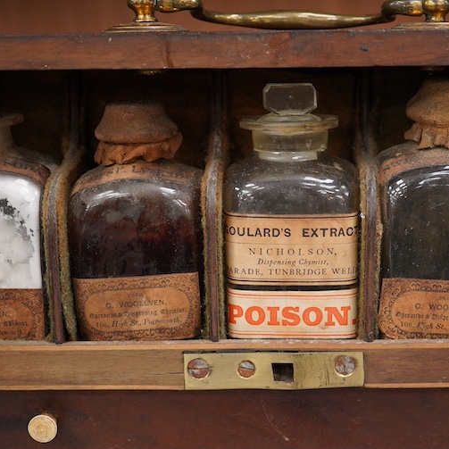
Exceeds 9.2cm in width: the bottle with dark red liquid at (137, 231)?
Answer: no
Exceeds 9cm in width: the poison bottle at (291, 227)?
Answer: no
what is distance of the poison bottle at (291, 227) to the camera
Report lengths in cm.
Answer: 49.2
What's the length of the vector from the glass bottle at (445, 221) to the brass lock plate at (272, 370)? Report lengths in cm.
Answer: 10.2
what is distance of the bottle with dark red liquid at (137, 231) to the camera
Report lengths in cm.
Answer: 49.2
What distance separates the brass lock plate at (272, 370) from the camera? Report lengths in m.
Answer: 0.501
